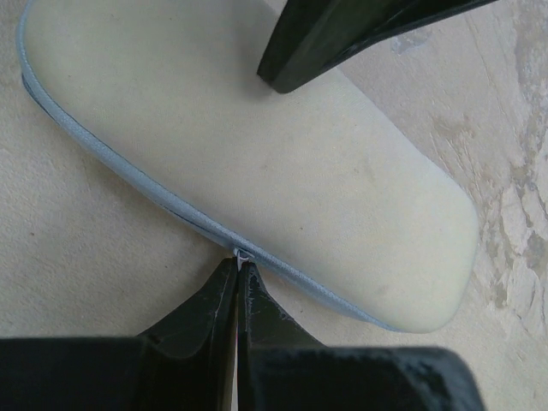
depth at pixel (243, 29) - 11.5 centimeters.
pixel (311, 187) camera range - 12.4 centimeters.
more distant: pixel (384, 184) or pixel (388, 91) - Pixel (388, 91).
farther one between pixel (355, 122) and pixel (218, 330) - Pixel (355, 122).
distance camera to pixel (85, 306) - 13.5 centimeters.
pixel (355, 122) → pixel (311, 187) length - 2.9 centimeters.
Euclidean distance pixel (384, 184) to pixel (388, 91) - 9.0 centimeters.
